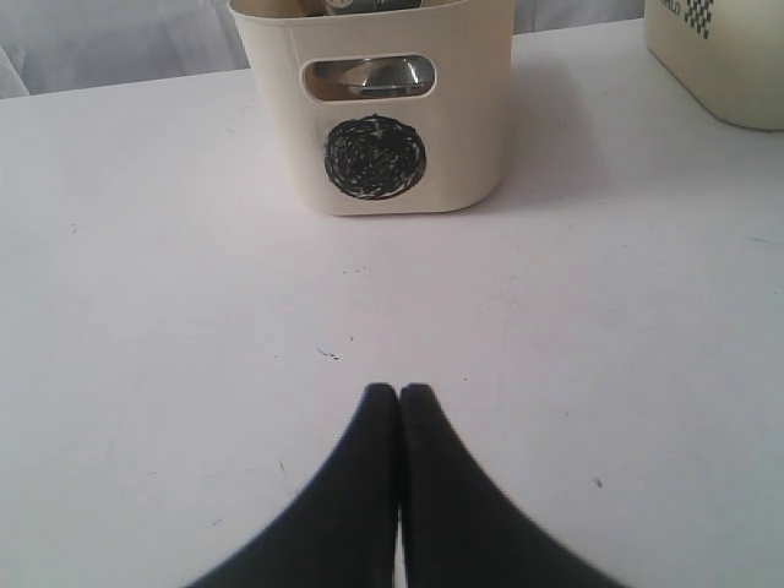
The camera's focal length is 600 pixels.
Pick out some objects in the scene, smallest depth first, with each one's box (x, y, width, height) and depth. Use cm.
1. beige container: [232, 0, 281, 214], 38.4 cm
2. beige container: [646, 0, 138, 130], 44.6 cm

